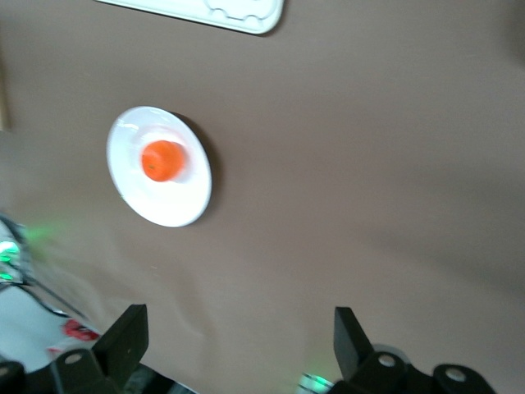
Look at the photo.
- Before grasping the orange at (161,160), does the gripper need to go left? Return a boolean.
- True
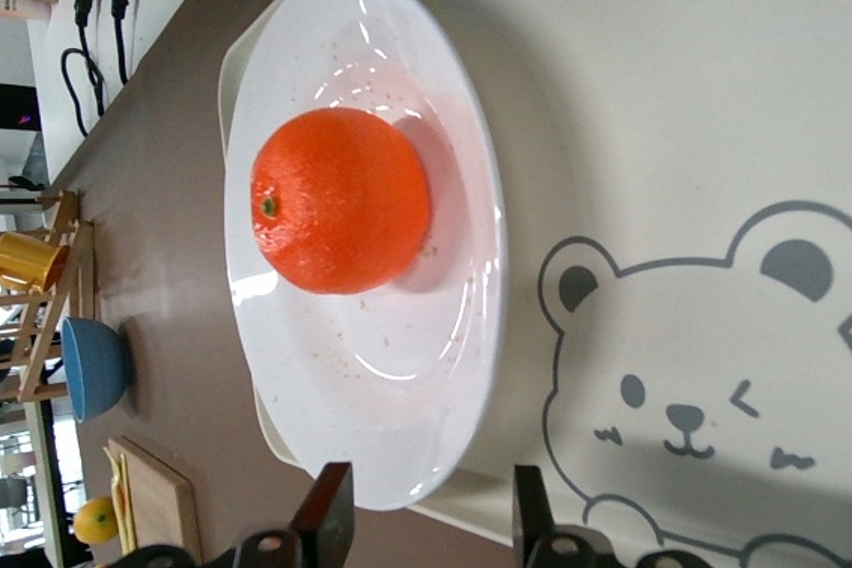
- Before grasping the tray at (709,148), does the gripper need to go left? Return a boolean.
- False
